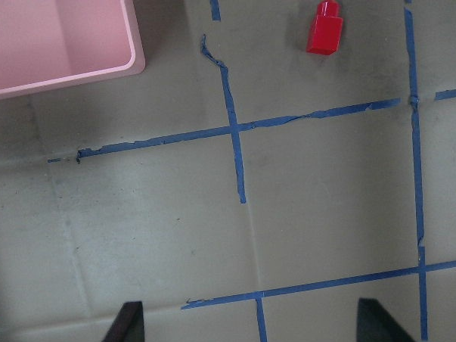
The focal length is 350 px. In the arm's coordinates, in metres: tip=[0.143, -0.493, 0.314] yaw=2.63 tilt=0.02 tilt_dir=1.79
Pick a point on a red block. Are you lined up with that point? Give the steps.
Red block: pixel (325, 30)
Going straight down, the gripper lands at: (228, 194)
Error right in the image: about 0.117 m
Error up in the image: about 0.199 m
Image right, in the arm's axes = (cos(yaw), sin(yaw)) = (cos(2.63), sin(2.63)) = (-0.872, 0.490)
Image up, in the arm's axes = (-sin(yaw), cos(yaw)) = (-0.490, -0.872)
Move = error right * image right + error up * image up = 0.117 * (-0.872, 0.490) + 0.199 * (-0.490, -0.872) = (-0.200, -0.116) m
Goal = tip + move = (0.143, -0.493) + (-0.200, -0.116) = (-0.057, -0.609) m
Distance to move = sqrt((-0.200)^2 + (-0.116)^2) = 0.231 m
Lined up (within 0.02 m)? 0.231 >= 0.02, so no
